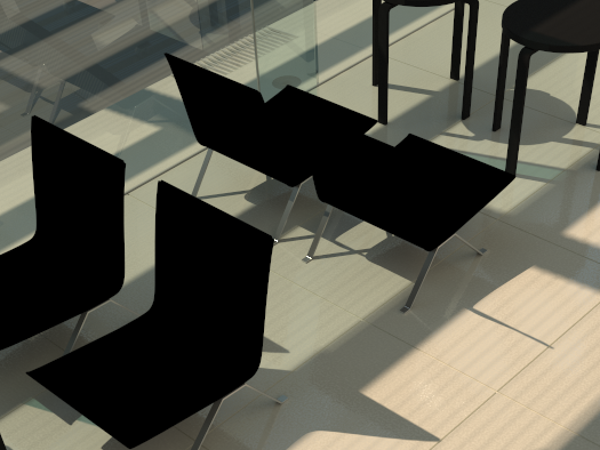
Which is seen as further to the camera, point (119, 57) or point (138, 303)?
point (119, 57)

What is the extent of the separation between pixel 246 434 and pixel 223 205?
190 centimetres

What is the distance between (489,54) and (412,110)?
0.92 metres

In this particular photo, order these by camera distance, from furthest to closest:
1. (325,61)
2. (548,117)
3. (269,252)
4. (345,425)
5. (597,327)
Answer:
(325,61) → (548,117) → (597,327) → (345,425) → (269,252)

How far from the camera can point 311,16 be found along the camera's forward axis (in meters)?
6.12

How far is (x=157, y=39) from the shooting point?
598 cm

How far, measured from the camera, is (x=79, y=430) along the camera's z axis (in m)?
4.50

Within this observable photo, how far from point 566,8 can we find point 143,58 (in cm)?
234

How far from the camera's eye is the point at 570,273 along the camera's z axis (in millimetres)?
5285

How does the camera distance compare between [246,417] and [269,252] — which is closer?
[269,252]

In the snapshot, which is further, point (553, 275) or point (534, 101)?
point (534, 101)

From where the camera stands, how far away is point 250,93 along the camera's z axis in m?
5.22

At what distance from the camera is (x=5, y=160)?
5.45m

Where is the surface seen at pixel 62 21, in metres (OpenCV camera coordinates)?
(-1.20, -0.99, 5.47)

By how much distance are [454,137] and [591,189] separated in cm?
96

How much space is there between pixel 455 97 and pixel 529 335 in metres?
2.40

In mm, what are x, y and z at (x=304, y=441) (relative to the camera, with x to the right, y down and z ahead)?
(22, 940, 4361)

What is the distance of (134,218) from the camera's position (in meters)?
5.93

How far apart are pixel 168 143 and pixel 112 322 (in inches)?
59.0

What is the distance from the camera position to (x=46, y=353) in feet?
16.3

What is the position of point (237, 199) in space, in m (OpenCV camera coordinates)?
(-0.37, -0.14, 6.04)

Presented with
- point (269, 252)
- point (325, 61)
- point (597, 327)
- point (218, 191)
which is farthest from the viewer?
point (325, 61)

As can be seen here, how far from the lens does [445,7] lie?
26.0 ft
